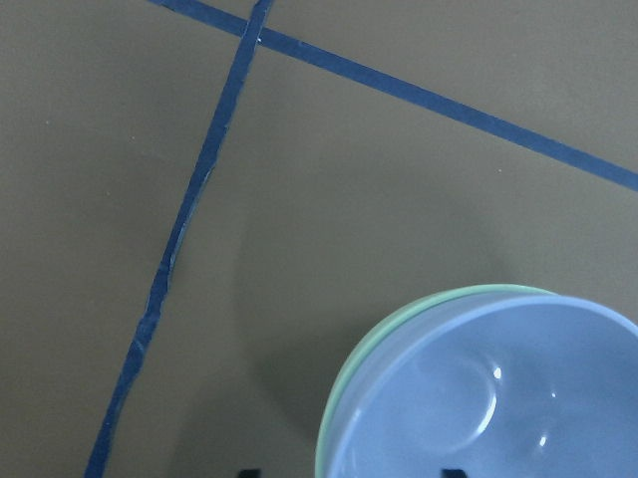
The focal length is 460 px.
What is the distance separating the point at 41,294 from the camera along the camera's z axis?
0.247 m

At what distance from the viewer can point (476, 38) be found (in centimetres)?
26.1

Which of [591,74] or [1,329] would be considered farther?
[591,74]

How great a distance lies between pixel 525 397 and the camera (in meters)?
0.243

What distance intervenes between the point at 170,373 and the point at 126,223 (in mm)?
85

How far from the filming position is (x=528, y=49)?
0.263 meters

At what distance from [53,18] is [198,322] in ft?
0.588

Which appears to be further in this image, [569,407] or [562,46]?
[562,46]

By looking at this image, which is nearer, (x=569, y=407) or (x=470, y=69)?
(x=569, y=407)

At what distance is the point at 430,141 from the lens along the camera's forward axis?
0.261 metres

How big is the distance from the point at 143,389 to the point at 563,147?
27.3 cm

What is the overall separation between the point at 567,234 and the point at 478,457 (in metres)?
0.135

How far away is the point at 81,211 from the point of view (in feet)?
0.812

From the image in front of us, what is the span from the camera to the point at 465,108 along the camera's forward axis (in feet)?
0.857

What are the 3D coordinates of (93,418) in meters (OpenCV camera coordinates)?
(-0.122, 0.096, 0.250)

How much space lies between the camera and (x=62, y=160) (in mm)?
246

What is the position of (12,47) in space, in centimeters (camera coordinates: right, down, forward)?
(-16.2, -10.2, 24.2)

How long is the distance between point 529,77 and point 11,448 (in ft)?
1.158

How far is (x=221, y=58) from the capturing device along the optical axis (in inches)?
9.86

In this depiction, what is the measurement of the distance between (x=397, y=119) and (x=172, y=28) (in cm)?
13.1

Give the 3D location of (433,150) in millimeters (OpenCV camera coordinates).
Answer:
(64, -51, 261)
